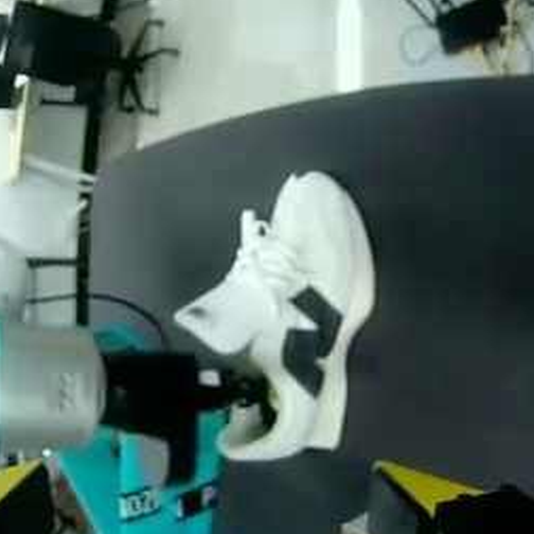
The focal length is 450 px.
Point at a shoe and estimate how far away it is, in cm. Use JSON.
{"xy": [299, 289], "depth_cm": 40.6}
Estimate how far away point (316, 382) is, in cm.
41.6
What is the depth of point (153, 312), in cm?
81.0
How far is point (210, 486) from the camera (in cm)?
64.4
